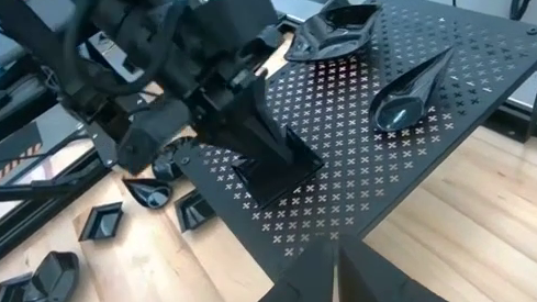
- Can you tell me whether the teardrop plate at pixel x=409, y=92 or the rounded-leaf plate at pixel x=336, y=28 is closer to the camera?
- the teardrop plate
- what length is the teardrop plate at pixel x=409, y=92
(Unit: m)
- 0.091 m
